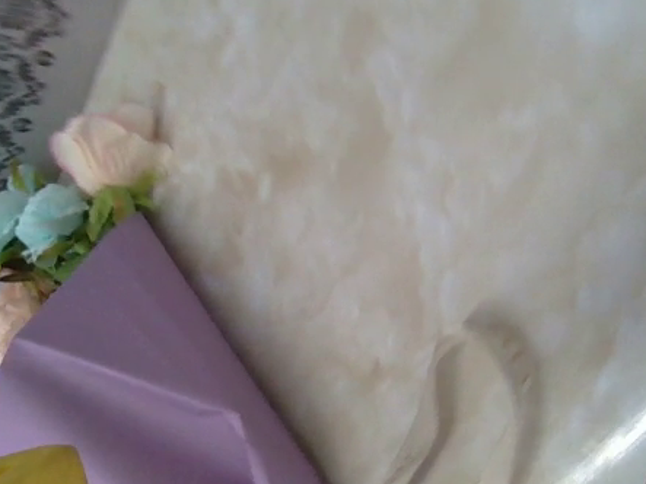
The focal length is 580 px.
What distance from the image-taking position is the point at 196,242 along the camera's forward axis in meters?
0.401

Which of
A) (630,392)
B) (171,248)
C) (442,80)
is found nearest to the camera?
(630,392)

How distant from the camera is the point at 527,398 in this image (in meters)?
0.249

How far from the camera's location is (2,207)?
16.75 inches

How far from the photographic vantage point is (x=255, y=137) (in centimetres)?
36.2

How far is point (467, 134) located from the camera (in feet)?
0.883

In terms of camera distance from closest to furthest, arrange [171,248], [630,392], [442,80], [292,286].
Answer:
[630,392]
[442,80]
[292,286]
[171,248]

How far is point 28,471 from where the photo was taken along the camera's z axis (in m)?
0.082

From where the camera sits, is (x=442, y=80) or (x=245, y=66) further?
(x=245, y=66)

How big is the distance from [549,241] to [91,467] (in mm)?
238

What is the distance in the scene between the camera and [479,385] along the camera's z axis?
26.4cm

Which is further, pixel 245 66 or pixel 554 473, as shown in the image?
pixel 245 66

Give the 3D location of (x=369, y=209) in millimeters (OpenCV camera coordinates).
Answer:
(25, -17, 306)

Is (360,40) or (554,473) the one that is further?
(360,40)

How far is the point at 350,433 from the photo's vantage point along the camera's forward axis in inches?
12.36

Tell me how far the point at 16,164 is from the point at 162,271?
213 millimetres

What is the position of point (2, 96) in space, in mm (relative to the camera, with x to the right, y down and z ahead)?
(-242, -109, 451)

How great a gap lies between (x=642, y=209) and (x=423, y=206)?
0.101 metres

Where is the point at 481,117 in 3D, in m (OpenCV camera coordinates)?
(0.074, -0.058, 0.264)

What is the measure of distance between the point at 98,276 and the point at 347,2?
208 mm

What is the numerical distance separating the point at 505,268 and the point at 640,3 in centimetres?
12.1

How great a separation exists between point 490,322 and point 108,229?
0.273 m

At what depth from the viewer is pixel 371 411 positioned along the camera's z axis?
1.001ft
